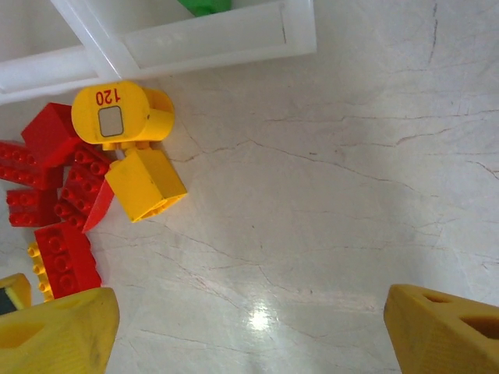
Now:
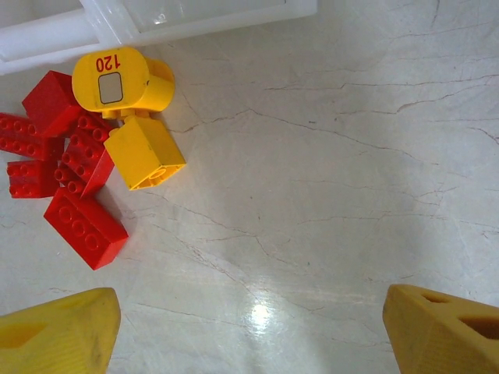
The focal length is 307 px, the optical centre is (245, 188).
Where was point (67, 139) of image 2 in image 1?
[67, 168]
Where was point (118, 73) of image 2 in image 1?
[118, 107]
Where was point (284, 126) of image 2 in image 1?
[285, 157]
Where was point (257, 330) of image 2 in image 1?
[261, 357]
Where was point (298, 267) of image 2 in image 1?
[301, 295]
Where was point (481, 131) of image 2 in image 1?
[479, 164]
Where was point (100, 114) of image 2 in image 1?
[101, 146]
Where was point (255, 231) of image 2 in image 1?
[257, 259]
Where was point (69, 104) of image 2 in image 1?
[68, 135]
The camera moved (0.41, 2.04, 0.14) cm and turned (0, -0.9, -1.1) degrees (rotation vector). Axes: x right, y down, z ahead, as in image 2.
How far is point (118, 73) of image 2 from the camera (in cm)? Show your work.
Same point in image 1: (118, 107)
Lens distortion: small
Corrected for the turn = (118, 107) rotated by (0, 0.9, 1.1) degrees = (125, 105)
Shift in y = 105 - 73 = 32 px
Pixels from centre = 105 - 188 = -83 px
Depth = (focal length * move down - pixels from centre * move ahead) / shift = (307 * 2.04 - (-83) * 0.14) / 32 = (626.28 - (-11.62)) / 32 = 637.9 / 32 = 19.9 cm
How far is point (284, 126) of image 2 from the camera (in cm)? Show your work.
Same point in image 1: (285, 157)
Lens distortion: small
Corrected for the turn = (285, 157) rotated by (0, 0.9, 1.1) degrees = (291, 158)
Shift in y = 158 - 126 = 32 px
Pixels from centre = 158 - 188 = -30 px
Depth = (focal length * move down - pixels from centre * move ahead) / shift = (307 * 2.04 - (-30) * 0.14) / 32 = (626.28 - (-4.2)) / 32 = 630.48 / 32 = 19.7 cm
